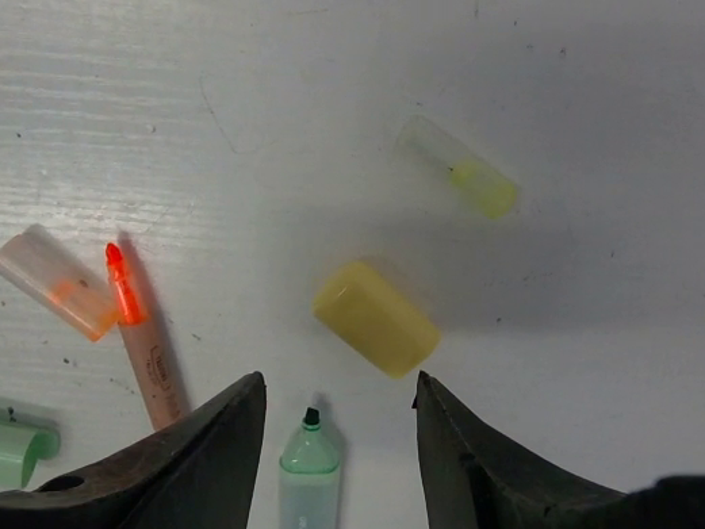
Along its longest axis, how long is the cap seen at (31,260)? around 4.0 centimetres
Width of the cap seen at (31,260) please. around 1.8 centimetres
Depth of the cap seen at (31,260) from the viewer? around 16.8 centimetres
